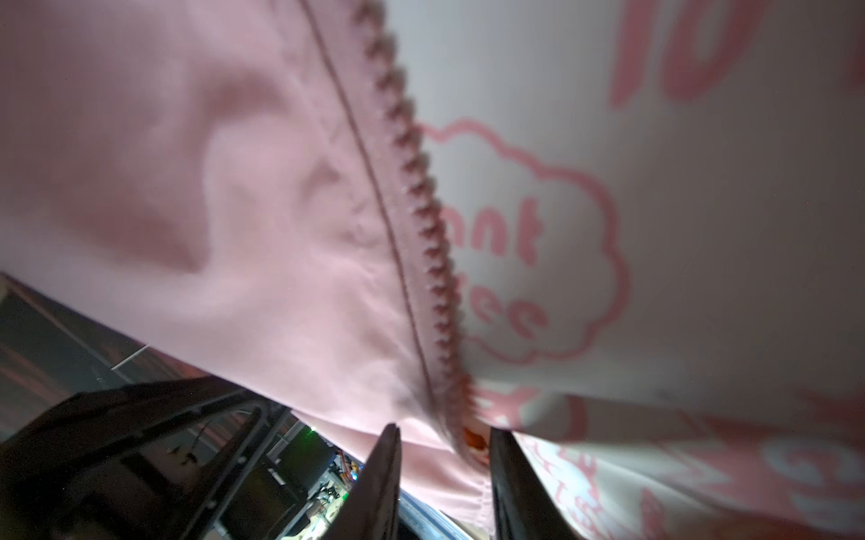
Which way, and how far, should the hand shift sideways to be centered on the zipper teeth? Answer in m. 0.006 meters to the right.
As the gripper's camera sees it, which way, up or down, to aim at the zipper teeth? Up.
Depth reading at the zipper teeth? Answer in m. Roughly 0.085 meters.
